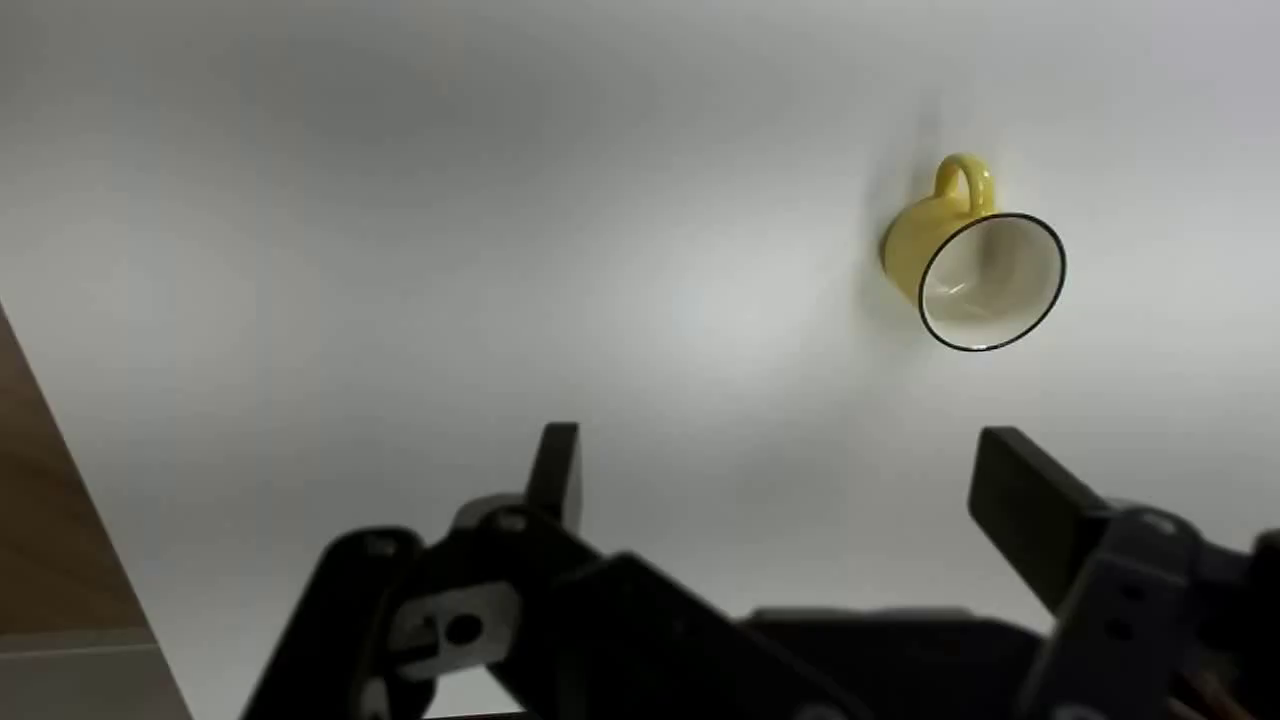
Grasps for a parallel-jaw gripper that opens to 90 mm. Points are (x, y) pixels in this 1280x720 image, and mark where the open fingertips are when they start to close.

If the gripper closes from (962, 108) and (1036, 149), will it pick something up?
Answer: No

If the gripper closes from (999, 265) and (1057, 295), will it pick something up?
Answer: Yes

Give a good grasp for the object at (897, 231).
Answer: [[895, 209], [966, 247]]

